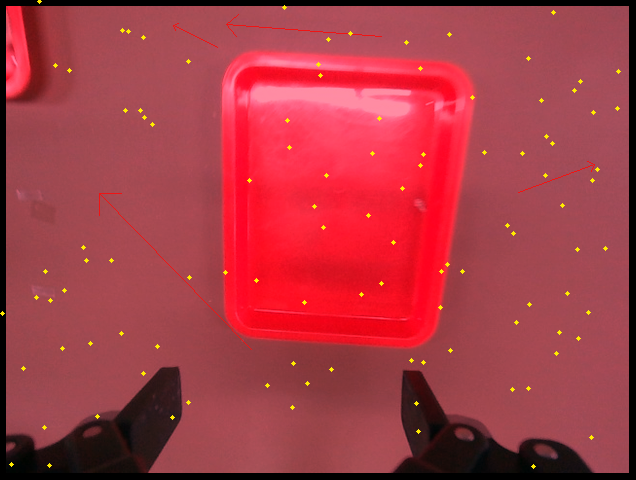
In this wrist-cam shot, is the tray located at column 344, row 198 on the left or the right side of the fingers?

right

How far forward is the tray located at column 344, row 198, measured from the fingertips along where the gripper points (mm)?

303

